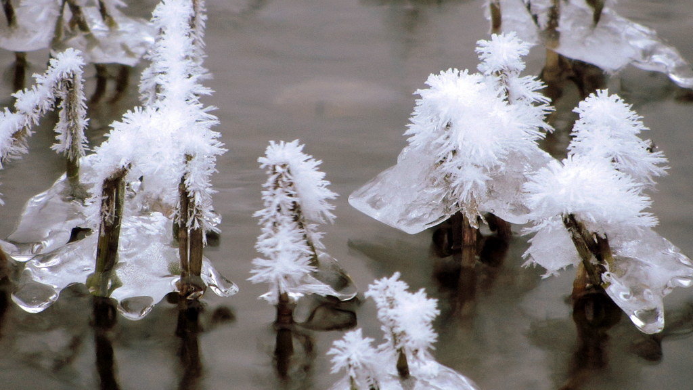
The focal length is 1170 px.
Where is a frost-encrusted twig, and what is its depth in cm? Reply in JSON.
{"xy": [464, 145], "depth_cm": 42.5}
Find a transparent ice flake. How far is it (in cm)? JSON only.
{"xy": [128, 273], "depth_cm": 43.6}
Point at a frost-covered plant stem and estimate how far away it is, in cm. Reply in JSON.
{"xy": [109, 233], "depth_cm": 42.8}
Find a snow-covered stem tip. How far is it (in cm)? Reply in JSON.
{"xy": [290, 220], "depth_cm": 41.1}
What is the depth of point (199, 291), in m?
0.44
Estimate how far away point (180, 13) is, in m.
0.52
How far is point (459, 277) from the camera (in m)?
0.46
